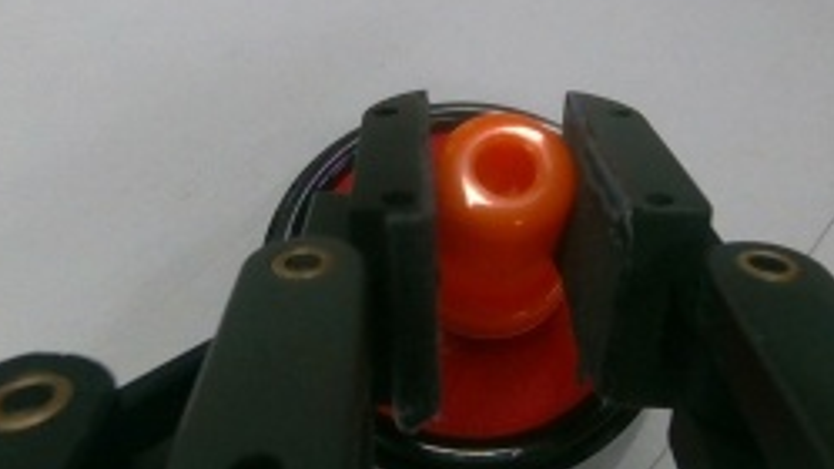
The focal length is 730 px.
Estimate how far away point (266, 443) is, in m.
0.050
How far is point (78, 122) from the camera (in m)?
0.142
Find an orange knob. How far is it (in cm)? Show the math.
Position in the image: (500, 165)
Opposite edges: (505, 115), (505, 336)
Apparent span = 336 - 115 = 221 px
Real span ~ 3.0 cm
Distance = focal length * real span / apparent span = 730 * 3.0 / 221 = 9.9 cm
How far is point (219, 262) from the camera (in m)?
0.129
